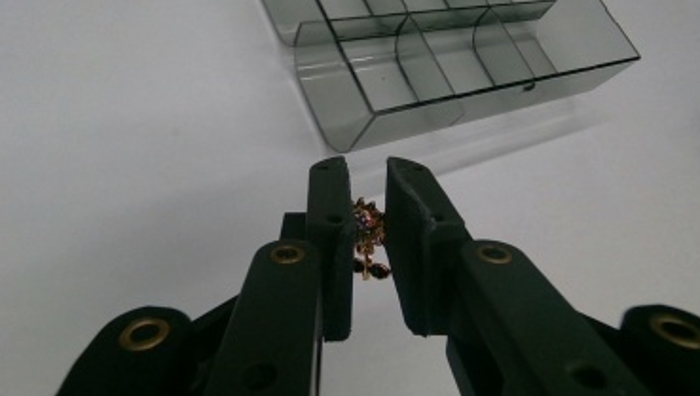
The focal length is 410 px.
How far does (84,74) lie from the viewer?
0.166m

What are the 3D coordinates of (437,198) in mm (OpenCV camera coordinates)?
(19, 0, 89)

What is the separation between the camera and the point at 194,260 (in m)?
0.155

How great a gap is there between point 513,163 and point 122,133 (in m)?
0.194

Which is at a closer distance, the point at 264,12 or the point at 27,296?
the point at 27,296

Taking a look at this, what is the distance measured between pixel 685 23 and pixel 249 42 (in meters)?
0.386

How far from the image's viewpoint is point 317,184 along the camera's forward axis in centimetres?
9.5

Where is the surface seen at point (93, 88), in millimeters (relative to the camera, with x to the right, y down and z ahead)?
(-106, -46, 166)

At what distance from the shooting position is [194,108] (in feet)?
0.583

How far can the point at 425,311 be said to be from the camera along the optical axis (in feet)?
0.276

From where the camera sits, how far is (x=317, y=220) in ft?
0.268

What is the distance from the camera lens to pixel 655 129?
0.942ft

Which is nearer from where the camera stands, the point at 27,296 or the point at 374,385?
the point at 27,296

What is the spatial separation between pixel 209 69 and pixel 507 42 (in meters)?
0.187

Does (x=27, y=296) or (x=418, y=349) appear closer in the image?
(x=27, y=296)

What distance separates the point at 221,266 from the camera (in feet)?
0.519

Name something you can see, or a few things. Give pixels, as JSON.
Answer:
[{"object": "clear plastic compartment box", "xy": [448, 48]}]

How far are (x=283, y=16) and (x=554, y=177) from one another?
17.4 centimetres
